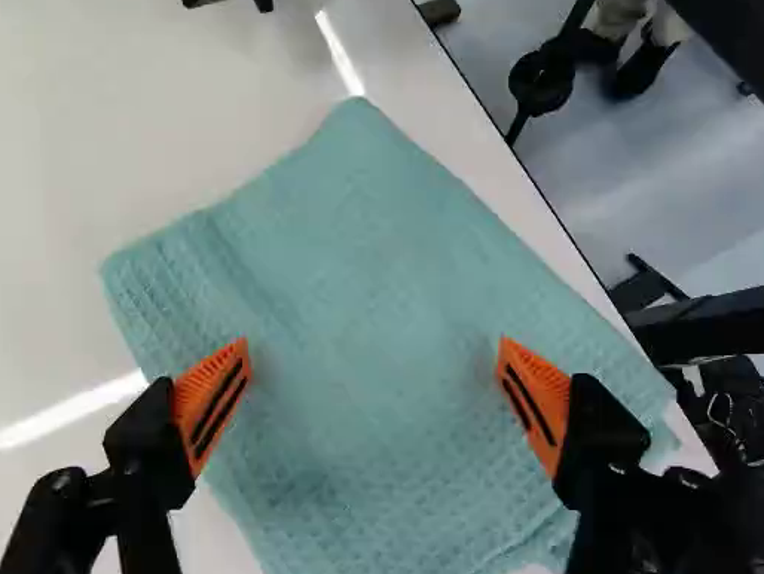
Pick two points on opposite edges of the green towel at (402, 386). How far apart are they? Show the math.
Actual size ≈ 24.5 cm
Opposite edges: (262, 175), (520, 564)
Apparent size = √((520 − 262)² + (564 − 175)²) = 467 px
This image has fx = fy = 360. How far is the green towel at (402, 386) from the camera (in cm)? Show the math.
Depth = focal length × actual size / apparent size = 360 × 24.5 / 467 = 18.9 cm
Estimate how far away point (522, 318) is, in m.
0.196
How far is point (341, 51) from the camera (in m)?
0.249
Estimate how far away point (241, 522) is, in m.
0.169
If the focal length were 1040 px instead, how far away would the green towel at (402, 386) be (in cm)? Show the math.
Depth = focal length × actual size / apparent size = 1040 × 24.5 / 467 = 54.6 cm
